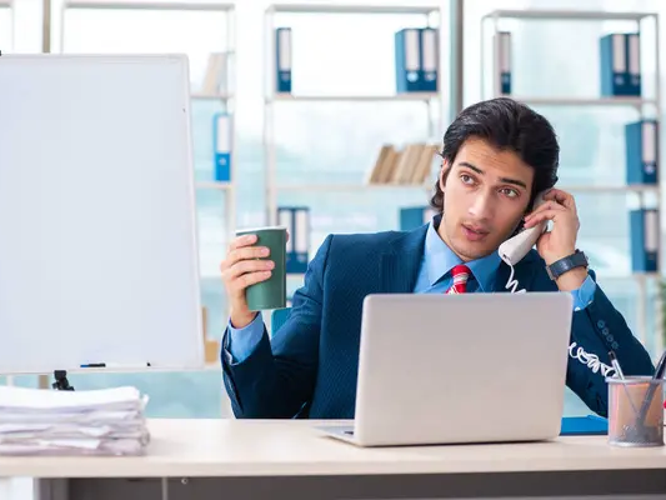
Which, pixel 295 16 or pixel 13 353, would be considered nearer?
pixel 13 353

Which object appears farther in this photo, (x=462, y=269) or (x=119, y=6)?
(x=119, y=6)

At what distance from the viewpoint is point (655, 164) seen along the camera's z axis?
5.23 m

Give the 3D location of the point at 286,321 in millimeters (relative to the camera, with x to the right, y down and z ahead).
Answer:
(-95, 148, 2360)

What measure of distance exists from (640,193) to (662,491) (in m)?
3.84

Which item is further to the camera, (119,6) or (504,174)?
(119,6)

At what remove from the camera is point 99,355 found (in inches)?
82.7

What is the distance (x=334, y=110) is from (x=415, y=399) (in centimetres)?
385

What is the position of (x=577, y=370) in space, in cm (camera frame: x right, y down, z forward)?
(46, 23, 217)

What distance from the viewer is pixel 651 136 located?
5201mm

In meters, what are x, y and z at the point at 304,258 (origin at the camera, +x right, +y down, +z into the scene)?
(-0.12, 0.03, 4.94)

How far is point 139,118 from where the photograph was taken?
214 cm

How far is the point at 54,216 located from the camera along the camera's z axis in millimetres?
2104

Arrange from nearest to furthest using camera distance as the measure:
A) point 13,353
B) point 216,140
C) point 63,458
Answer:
point 63,458 < point 13,353 < point 216,140

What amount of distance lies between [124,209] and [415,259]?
1.94 feet

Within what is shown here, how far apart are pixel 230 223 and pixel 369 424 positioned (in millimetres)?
3469

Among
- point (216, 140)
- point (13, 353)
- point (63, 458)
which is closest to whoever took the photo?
point (63, 458)

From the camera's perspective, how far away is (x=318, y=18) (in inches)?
206

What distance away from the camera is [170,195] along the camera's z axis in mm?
2125

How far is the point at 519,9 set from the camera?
17.2 feet

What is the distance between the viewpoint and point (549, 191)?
2333 mm

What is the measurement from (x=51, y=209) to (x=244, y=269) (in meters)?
0.47

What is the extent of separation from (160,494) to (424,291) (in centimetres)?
82
